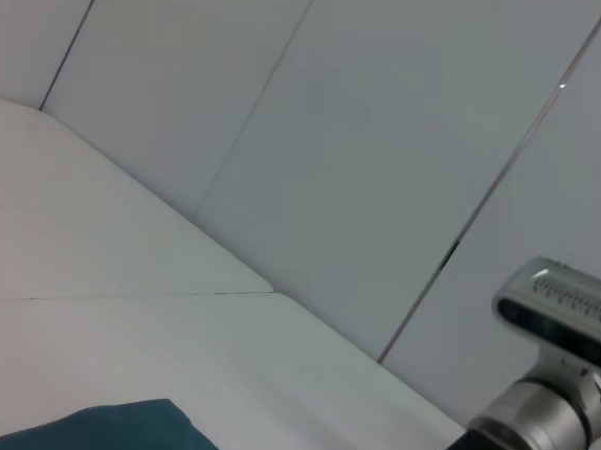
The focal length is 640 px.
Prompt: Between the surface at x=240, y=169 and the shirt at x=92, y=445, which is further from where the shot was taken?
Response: surface at x=240, y=169

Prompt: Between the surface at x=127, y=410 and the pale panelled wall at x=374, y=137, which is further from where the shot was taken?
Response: pale panelled wall at x=374, y=137

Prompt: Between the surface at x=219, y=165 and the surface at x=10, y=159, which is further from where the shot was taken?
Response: surface at x=219, y=165

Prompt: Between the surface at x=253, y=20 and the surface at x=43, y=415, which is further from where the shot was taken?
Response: surface at x=253, y=20

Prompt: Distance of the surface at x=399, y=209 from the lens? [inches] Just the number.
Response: 35.3

